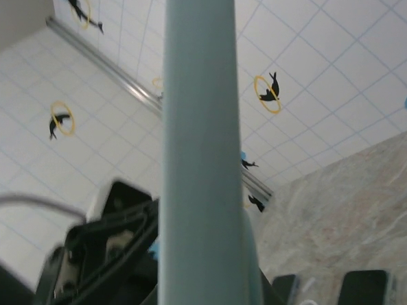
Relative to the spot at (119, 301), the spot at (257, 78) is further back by 459mm.
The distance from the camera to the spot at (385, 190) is 438mm.
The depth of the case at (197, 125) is 50mm.
